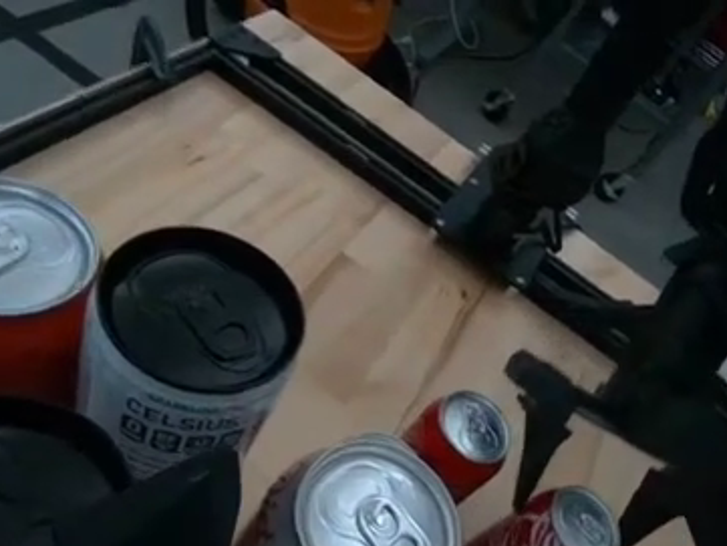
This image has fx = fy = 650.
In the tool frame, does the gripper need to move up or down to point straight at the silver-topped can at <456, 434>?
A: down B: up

A

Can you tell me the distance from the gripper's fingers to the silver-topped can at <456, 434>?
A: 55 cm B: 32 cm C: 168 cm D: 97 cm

B

